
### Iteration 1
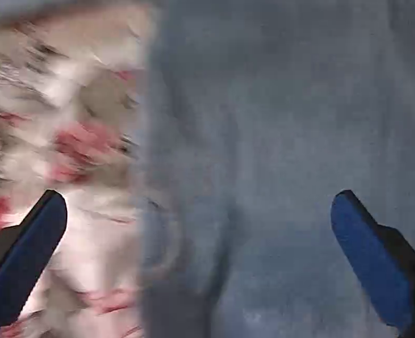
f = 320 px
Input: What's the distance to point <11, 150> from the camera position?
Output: 200 millimeters.
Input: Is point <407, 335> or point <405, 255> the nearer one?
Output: Point <407, 335>.
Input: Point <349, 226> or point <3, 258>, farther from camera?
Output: Point <349, 226>.
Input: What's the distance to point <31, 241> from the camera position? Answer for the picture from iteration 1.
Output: 86 millimeters.

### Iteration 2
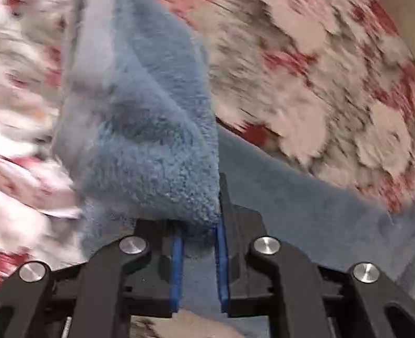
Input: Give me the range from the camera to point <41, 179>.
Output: 188 millimeters.
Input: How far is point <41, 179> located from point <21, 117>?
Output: 41 millimeters.

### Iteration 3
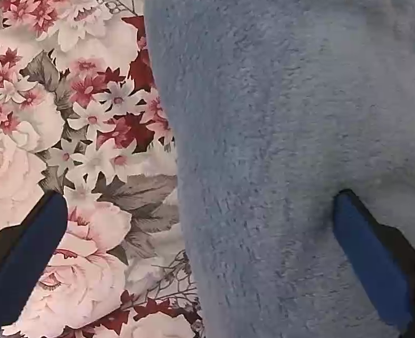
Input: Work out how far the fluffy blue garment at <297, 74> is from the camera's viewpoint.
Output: 111 millimeters.
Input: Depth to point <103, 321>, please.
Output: 165 millimeters.
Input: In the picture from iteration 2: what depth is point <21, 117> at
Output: 181 millimeters.
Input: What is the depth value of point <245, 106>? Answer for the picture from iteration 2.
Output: 262 millimeters.
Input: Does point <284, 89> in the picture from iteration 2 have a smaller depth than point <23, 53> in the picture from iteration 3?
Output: No.
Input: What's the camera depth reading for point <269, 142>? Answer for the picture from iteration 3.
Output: 113 millimeters.
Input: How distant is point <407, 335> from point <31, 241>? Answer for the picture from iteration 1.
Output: 98 millimeters.
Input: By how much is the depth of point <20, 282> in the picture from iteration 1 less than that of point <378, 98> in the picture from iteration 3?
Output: 32 millimeters.
